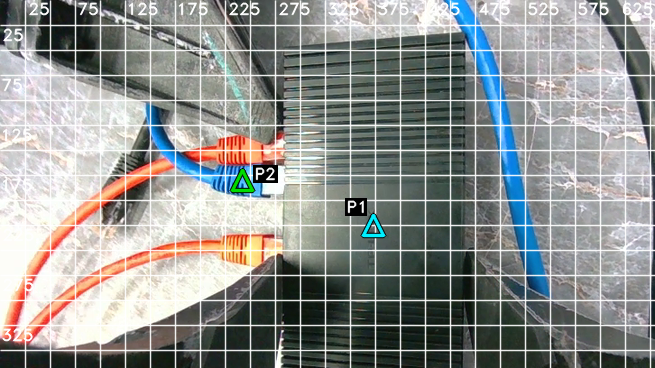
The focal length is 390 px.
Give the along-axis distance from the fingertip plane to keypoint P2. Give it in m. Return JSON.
{"answer_m": 0.027}
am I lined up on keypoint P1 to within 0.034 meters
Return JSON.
{"answer": true}
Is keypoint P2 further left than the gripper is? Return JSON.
{"answer": true}
